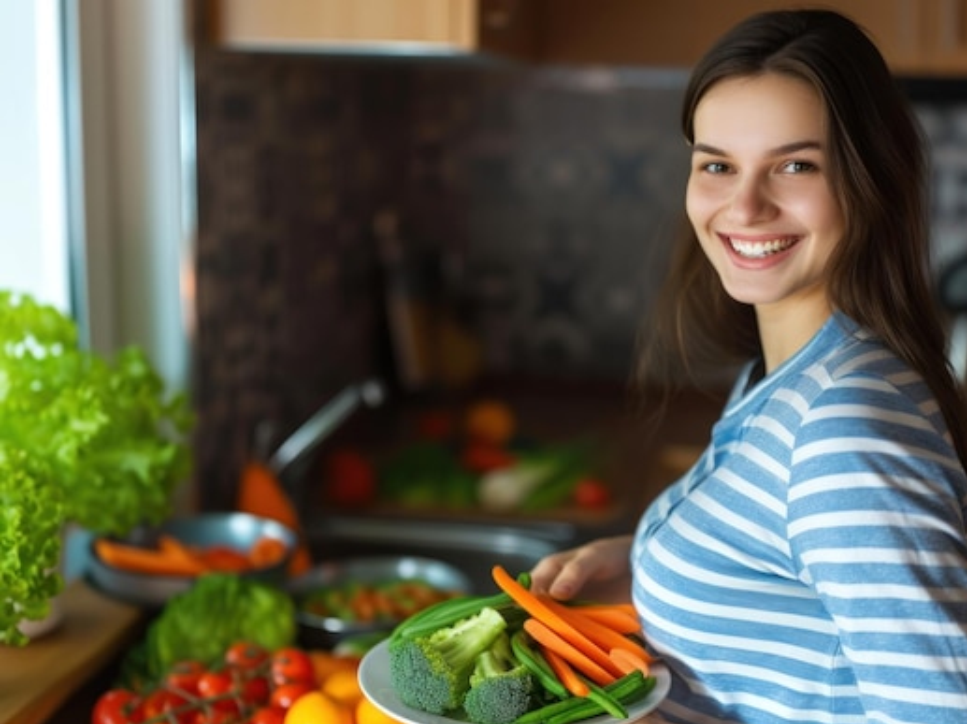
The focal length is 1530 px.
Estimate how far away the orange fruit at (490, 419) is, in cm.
307.2
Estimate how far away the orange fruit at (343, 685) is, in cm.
163.3
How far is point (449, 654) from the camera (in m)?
1.363
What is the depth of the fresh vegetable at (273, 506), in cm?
235.4
